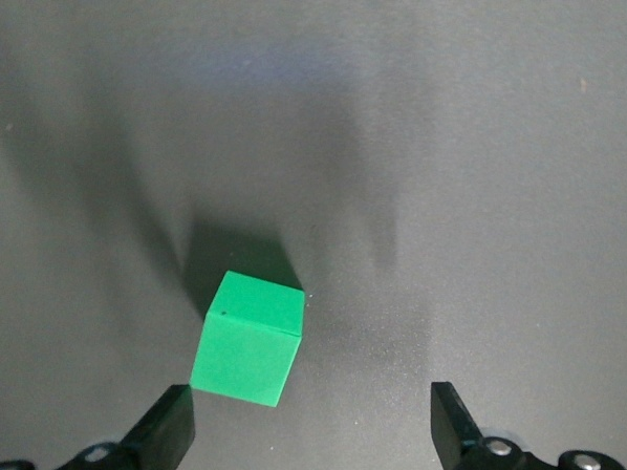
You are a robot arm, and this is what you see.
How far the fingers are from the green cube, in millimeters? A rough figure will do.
That's about 47 mm.
